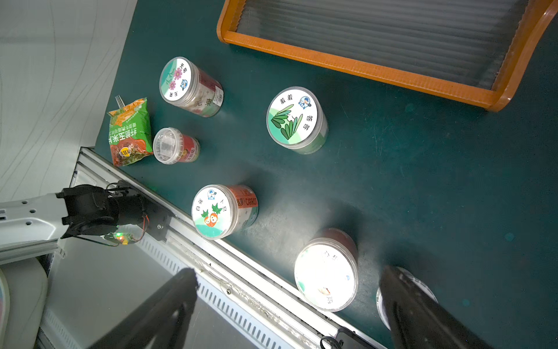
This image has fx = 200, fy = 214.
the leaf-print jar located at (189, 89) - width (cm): 7.9
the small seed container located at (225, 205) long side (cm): 11.5
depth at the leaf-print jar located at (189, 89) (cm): 35.6
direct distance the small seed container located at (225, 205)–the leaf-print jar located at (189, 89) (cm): 21.1
